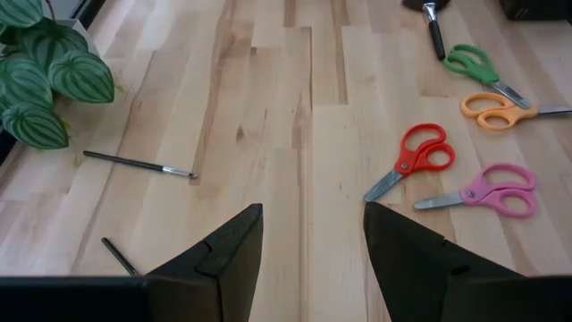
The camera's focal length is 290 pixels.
Query: sideways and vertical correction to aim the gripper at the plant? Reply in plain English.
Result: To line the gripper up with the plant, it should move 26.8 cm left and 5.1 cm up.
Query: Along the direction of approach, how far does the plant lie ahead of the tips? Reply in plain English.
Result: The plant lies ahead of the gripper tips, along the gripper axis, by 22.8 cm.
